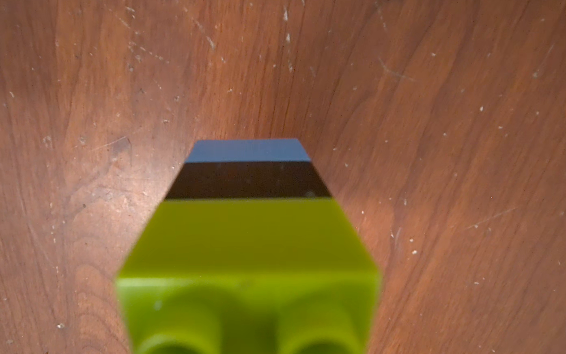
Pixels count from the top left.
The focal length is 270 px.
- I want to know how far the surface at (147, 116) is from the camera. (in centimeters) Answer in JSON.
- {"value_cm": 12.2}
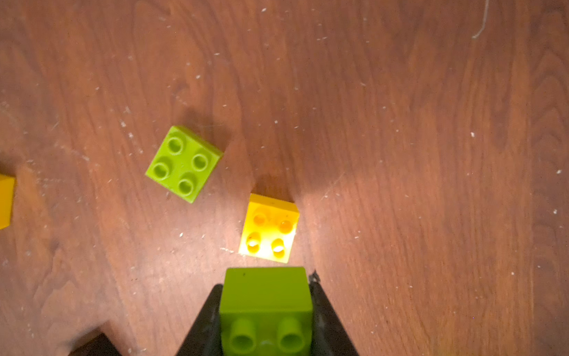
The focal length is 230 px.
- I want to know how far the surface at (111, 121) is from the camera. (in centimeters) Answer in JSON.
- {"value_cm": 14.0}
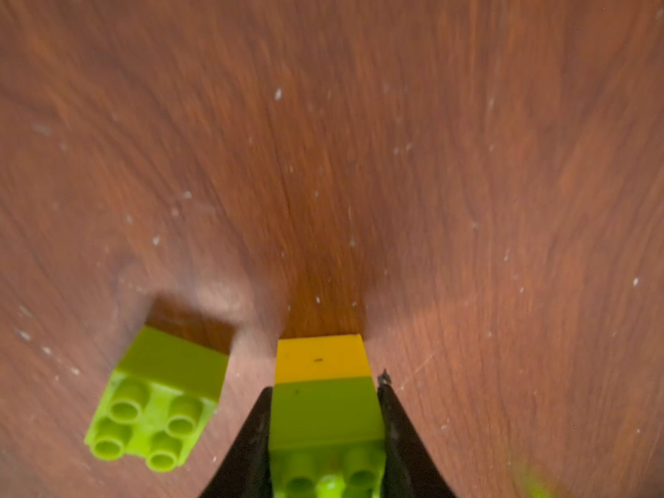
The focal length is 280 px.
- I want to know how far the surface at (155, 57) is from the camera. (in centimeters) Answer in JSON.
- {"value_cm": 6.7}
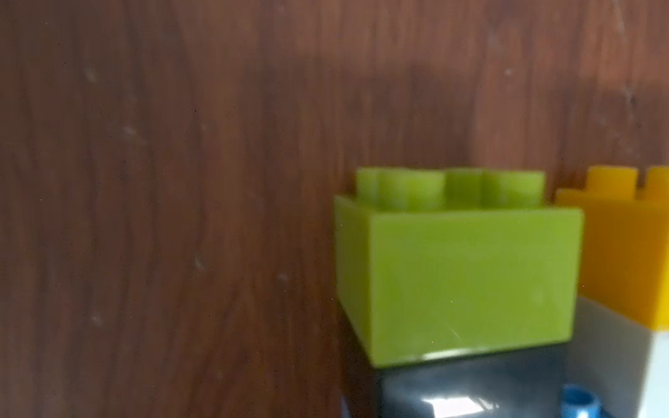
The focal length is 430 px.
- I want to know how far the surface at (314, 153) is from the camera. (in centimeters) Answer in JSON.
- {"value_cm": 8.1}
